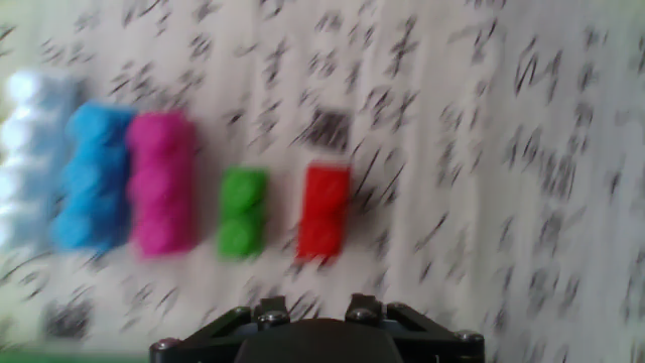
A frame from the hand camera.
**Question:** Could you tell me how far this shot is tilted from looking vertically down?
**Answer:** roughly 4°

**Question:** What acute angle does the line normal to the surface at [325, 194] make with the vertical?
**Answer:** roughly 24°

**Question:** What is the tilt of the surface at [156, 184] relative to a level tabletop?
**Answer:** roughly 14°

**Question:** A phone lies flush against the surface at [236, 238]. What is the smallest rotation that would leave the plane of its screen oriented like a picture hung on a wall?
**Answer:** roughly 73°

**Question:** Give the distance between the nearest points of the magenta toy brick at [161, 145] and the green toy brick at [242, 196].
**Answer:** roughly 0.6 inches

